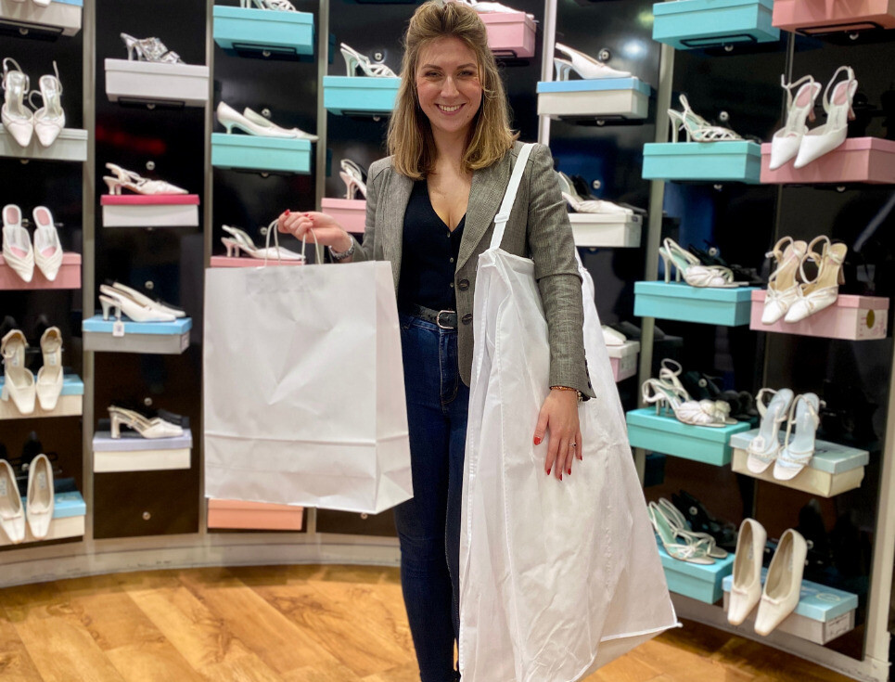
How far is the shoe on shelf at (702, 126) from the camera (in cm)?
293.9
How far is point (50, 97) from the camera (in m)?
3.084
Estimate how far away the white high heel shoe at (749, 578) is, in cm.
283.4
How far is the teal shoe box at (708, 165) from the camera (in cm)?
283.6
